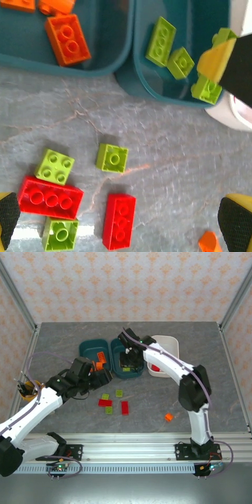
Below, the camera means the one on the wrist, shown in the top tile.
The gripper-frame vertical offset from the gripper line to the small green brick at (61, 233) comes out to 13.1 centimetres down.
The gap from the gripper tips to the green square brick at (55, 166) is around 14.2 centimetres.
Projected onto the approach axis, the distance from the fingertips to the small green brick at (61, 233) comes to 8.1 centimetres.
